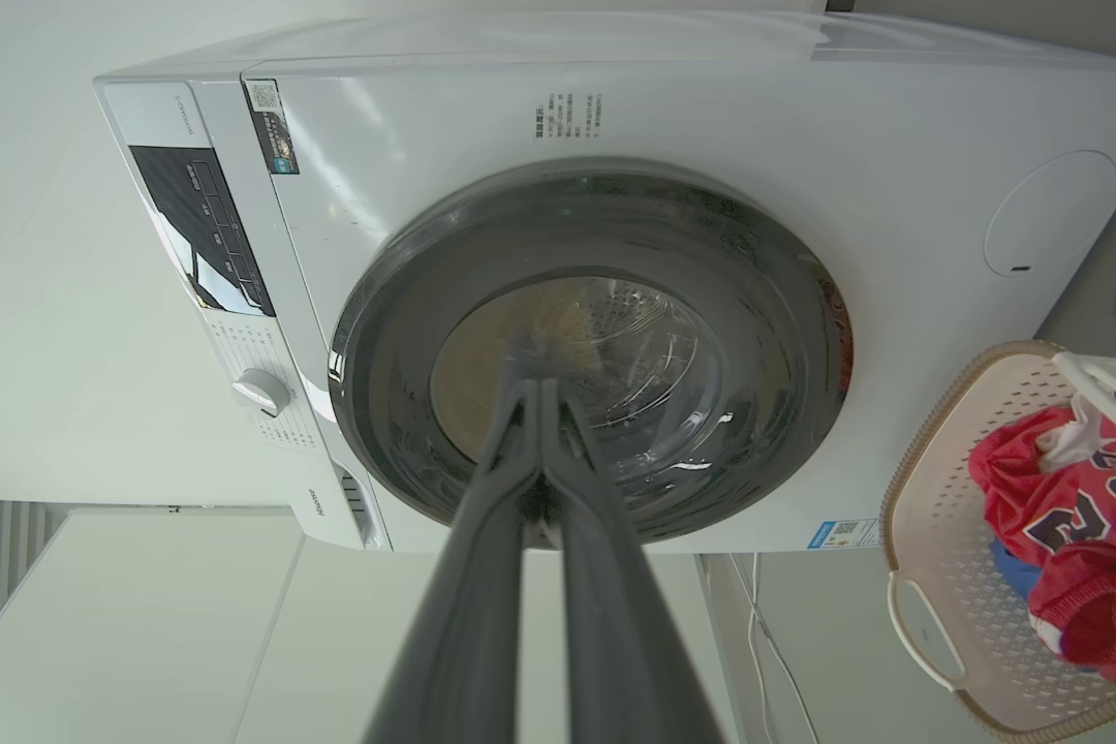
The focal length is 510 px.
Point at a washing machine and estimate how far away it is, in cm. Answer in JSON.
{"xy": [627, 166], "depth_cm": 34.8}
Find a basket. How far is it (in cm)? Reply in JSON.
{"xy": [1036, 701], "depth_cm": 40.3}
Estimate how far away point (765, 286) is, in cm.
39.3
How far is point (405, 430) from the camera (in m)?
0.53
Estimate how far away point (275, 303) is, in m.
0.46
